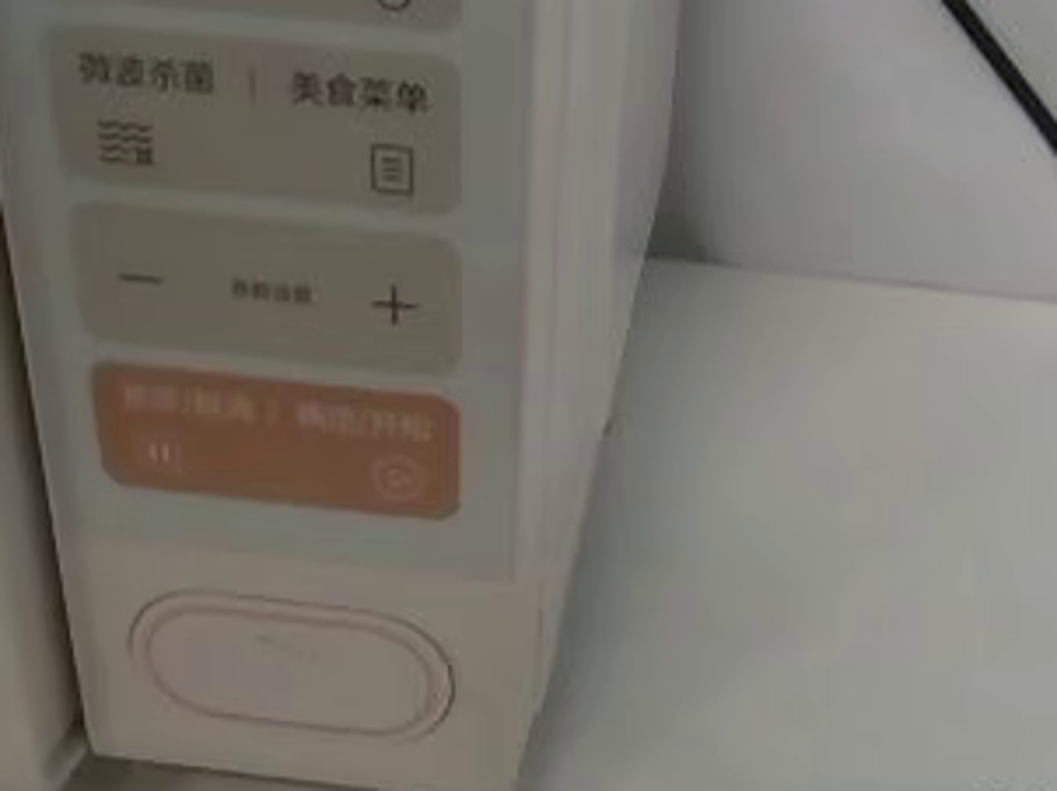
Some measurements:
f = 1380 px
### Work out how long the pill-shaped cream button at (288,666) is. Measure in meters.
0.056 m

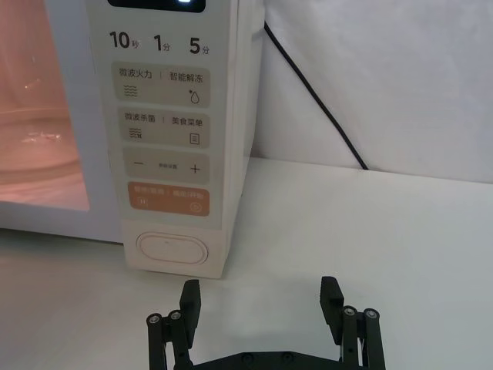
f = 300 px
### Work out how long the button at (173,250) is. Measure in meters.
0.056 m

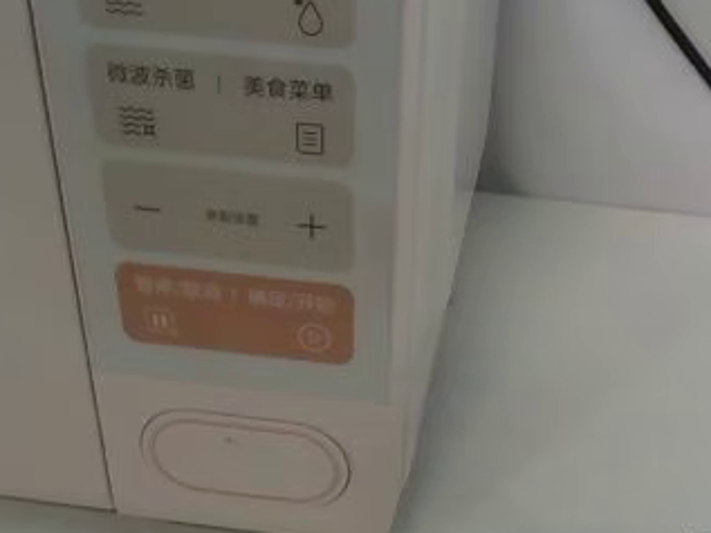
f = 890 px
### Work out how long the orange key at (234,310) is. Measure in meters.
0.058 m

